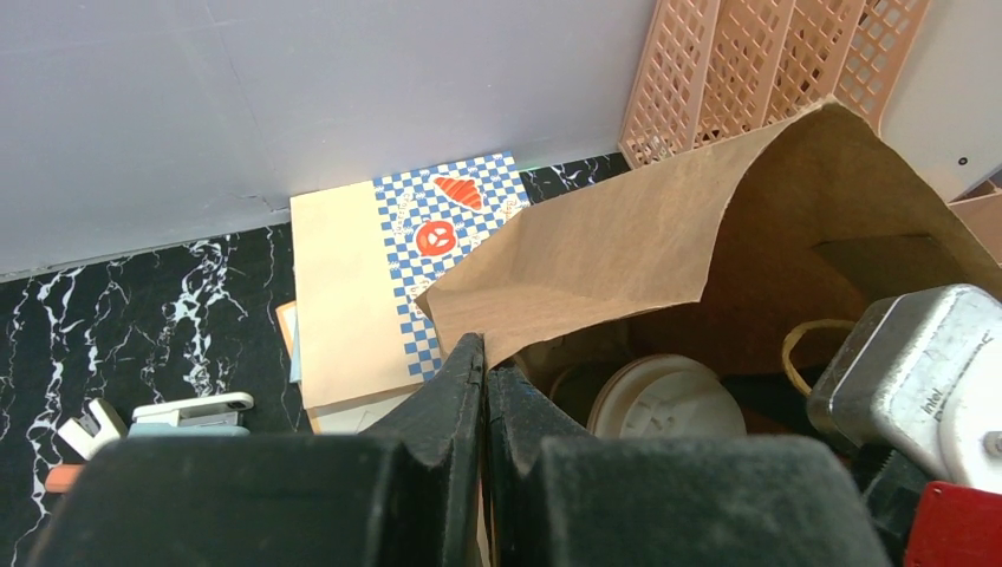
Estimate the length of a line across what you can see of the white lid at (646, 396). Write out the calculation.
Actual size ≈ 7.2 cm
Edge pixels: (598, 397), (730, 395)
Size in the image = √((730 - 598)² + (397 - 395)²) = 132 px
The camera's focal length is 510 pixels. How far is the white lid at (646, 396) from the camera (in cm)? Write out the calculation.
Distance from the camera = focal length × actual size / size in the image = 510 × 7.2 / 132 = 27.8 cm
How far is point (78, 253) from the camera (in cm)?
58.7
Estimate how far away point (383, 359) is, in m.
0.504
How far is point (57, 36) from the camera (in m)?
0.417
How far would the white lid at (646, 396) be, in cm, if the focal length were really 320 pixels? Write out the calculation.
Distance from the camera = focal length × actual size / size in the image = 320 × 7.2 / 132 = 17.5 cm
